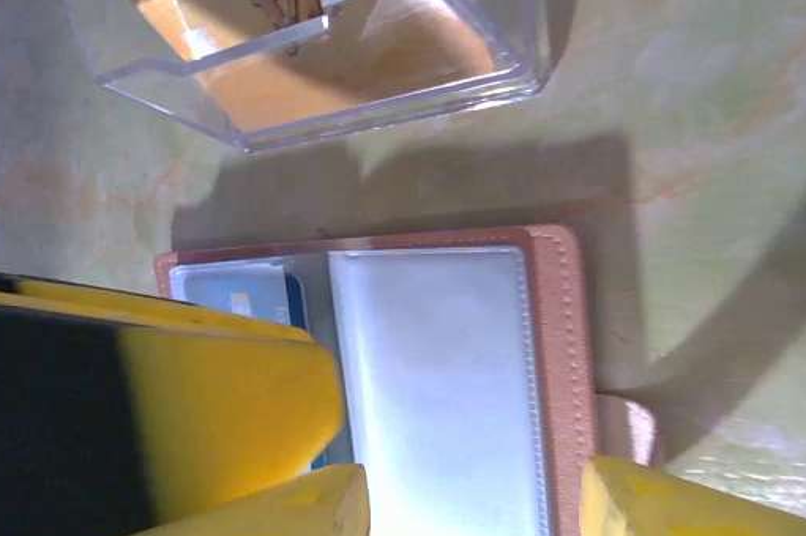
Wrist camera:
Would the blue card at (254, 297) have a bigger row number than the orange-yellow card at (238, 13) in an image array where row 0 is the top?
yes
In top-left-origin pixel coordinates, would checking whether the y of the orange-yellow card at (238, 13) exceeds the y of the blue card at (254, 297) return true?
no
